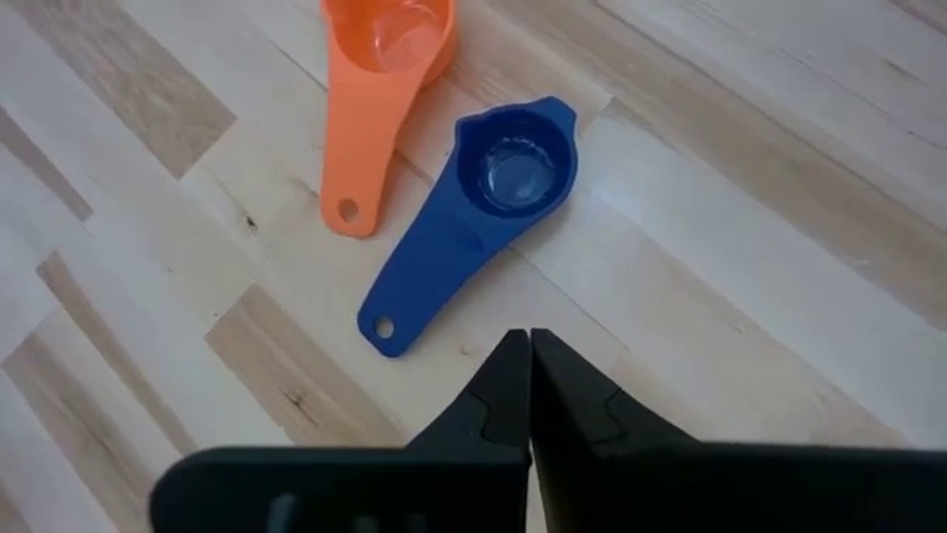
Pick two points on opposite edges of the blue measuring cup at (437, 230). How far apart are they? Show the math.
Real size ≈ 12.1 cm
Edges: (365, 299), (567, 107)
Size in pixels = √((567 - 365)² + (299 - 107)²) = 279 px
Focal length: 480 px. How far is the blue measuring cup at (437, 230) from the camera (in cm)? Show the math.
Depth = focal length · real size / size in pixels = 480 · 12.1 / 279 = 20.8 cm
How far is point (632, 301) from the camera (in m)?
0.208
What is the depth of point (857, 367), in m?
0.191
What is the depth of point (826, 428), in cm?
18.9
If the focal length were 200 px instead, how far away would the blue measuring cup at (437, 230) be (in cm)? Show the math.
Depth = focal length · real size / size in pixels = 200 · 12.1 / 279 = 8.7 cm
